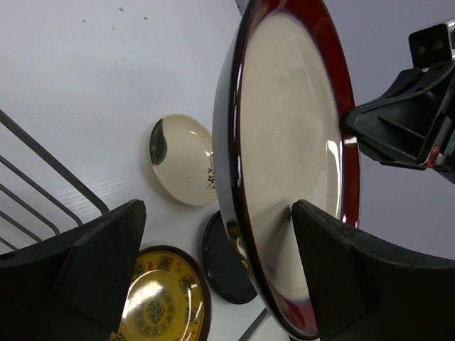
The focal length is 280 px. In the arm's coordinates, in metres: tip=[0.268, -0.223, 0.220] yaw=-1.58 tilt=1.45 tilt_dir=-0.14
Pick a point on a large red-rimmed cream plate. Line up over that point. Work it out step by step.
Large red-rimmed cream plate: pixel (281, 150)
Spot straight below the gripper: (218, 204)
Offset right in the image ≈ 0.021 m
Offset up in the image ≈ 0.031 m
Image right, in the arm's axes = (cos(yaw), sin(yaw)) = (cos(-1.58), sin(-1.58)) = (-0.009, -1.000)
Image up, in the arm's axes = (-sin(yaw), cos(yaw)) = (1.000, -0.009)
Move = offset right × image right + offset up × image up = 0.021 × (-0.009, -1.000) + 0.031 × (1.000, -0.009) = (0.031, -0.021) m
Goal = tip + move = (0.268, -0.223) + (0.031, -0.021) = (0.299, -0.244) m
Distance to move = √(0.031² + (-0.021)²) = 0.037 m
Lined up before moving (within 0.02 m)? 0.037 ≥ 0.02, so no
